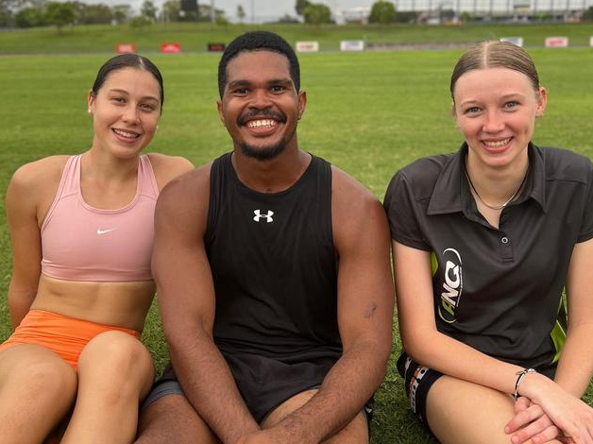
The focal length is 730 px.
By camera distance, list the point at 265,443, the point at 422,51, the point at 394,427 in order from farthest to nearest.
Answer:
the point at 422,51
the point at 394,427
the point at 265,443

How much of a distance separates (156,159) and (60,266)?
71 centimetres

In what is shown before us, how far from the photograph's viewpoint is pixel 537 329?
3.11 metres

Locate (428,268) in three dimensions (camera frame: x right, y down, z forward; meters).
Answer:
(0.56, 0.20, 3.11)

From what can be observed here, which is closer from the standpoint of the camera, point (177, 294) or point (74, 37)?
point (177, 294)

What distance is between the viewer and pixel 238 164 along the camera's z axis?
3158mm

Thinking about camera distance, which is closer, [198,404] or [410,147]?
[198,404]

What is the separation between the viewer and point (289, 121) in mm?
3059

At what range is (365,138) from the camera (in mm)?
12766

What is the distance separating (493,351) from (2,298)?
3683mm

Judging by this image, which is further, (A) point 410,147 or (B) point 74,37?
(B) point 74,37

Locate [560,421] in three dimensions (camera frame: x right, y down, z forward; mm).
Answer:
(936, 708, 2588)

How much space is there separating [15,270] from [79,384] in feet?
3.35

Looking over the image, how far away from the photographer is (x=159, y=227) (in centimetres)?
313

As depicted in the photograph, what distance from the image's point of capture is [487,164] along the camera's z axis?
300cm

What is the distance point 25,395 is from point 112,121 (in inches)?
53.8

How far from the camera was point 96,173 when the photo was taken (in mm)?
3592

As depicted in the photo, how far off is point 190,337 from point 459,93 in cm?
148

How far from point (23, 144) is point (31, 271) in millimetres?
9780

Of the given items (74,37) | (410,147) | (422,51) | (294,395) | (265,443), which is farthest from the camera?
(74,37)

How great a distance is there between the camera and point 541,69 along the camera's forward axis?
94.1 ft

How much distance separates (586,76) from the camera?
979 inches

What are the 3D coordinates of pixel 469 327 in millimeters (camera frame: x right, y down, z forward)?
(740, 449, 3115)
